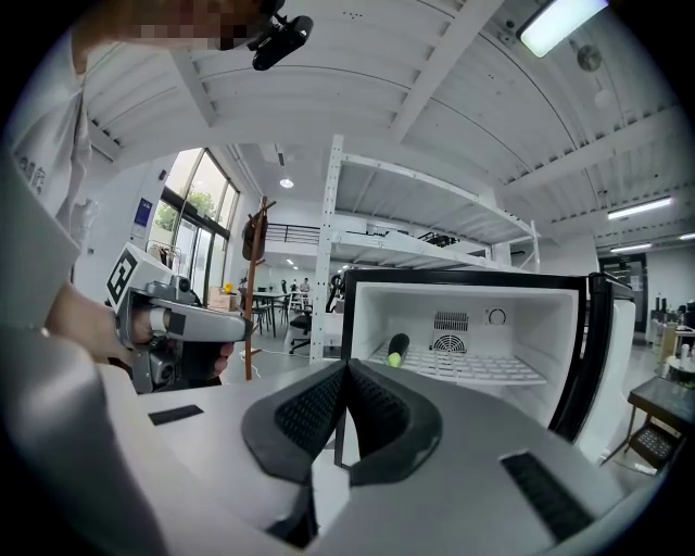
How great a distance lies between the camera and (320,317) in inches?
24.93

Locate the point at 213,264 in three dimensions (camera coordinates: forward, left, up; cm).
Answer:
(434.9, 427.5, 44.4)

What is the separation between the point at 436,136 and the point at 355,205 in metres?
1.32

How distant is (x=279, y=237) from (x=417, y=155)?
605.1cm

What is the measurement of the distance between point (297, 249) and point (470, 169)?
5.96 meters

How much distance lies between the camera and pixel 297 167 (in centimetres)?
429.4

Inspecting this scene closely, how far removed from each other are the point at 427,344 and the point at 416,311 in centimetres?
9.6

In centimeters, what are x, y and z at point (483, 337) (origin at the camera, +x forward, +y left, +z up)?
(33.3, -34.4, -14.9)

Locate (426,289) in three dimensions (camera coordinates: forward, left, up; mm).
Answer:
(235, -119, -17)

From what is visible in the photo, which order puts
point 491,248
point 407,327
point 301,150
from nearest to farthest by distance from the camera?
point 407,327, point 491,248, point 301,150

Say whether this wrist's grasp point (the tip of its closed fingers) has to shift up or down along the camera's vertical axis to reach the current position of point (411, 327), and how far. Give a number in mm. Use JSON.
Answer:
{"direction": "down", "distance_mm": 82}

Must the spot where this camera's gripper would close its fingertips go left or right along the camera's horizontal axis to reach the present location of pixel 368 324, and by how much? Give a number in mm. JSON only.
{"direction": "right", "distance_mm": 48}

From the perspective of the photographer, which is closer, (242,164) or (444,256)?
(444,256)

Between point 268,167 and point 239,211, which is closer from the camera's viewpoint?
point 268,167

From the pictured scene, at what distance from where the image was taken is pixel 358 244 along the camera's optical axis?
2.214ft

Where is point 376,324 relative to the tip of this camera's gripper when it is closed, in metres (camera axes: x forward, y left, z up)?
(0.260, -0.072, -0.053)

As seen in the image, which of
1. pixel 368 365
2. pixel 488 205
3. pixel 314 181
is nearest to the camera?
pixel 368 365

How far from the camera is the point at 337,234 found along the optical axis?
0.66m

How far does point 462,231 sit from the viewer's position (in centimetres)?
137.8

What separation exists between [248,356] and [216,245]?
212.08 inches

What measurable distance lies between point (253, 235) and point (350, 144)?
135.8 cm

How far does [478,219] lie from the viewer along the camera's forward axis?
1.08 meters

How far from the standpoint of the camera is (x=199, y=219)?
132.18 inches

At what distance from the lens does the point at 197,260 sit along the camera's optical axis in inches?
142.97

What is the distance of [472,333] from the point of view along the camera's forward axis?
34.7 centimetres

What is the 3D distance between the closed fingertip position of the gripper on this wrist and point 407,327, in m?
0.37

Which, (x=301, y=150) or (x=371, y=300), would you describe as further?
(x=301, y=150)
